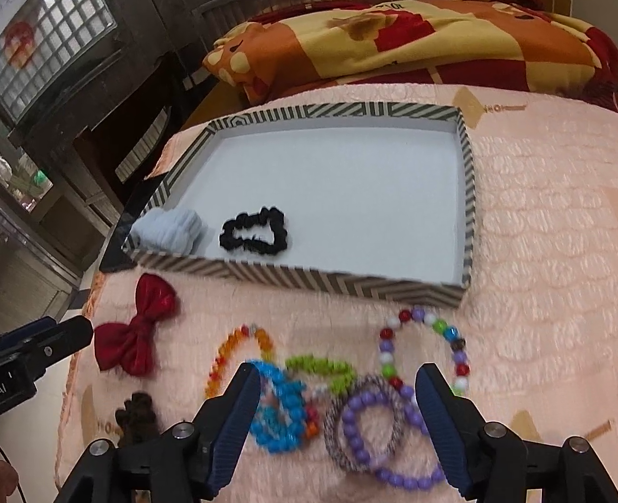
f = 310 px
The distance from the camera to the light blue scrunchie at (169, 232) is 10 in.
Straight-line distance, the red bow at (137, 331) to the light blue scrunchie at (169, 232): 4 in.
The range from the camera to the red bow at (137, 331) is 10 in.
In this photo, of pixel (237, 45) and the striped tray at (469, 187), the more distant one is pixel (237, 45).
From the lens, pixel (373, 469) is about 6 in away.
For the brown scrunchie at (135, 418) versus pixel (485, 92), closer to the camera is the brown scrunchie at (135, 418).
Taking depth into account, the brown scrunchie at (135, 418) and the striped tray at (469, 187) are 13 in apart.
